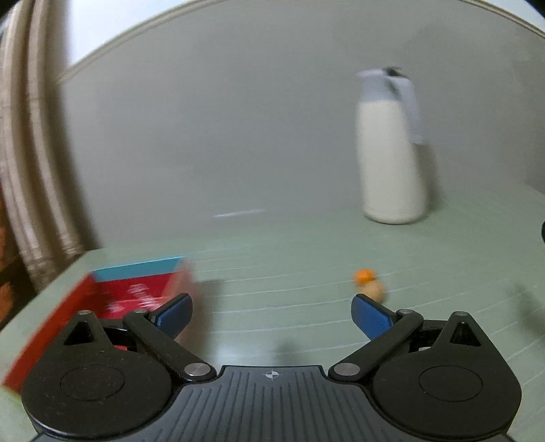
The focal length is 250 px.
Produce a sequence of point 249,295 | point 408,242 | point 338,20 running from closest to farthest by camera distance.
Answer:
1. point 249,295
2. point 408,242
3. point 338,20

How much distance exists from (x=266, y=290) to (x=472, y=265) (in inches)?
11.21

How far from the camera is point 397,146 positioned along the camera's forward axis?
1.184 feet

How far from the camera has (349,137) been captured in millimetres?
495

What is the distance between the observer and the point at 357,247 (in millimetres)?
383

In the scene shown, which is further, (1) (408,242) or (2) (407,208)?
(2) (407,208)

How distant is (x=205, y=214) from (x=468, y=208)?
0.597 m

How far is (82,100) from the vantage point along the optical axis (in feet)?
1.661

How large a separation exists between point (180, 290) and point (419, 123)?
39.5 centimetres

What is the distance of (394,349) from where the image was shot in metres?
0.074

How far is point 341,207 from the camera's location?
1.812ft

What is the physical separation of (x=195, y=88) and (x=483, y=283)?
0.632 metres

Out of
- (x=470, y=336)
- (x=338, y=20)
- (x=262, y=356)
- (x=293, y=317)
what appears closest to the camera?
(x=470, y=336)

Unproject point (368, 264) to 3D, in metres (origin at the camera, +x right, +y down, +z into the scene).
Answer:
(0.133, 0.040, 0.333)

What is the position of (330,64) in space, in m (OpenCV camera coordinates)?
(0.124, -0.360, 0.439)

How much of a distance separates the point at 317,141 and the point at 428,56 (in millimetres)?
358

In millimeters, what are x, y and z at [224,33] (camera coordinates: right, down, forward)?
(-104, -450, 430)

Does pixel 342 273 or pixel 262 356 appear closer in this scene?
pixel 262 356

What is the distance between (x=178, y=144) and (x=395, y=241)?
49.8 centimetres

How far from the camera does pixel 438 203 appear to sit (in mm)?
469

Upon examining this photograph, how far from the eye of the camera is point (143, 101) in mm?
505

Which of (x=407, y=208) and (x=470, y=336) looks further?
(x=407, y=208)

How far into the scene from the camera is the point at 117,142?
0.549 m
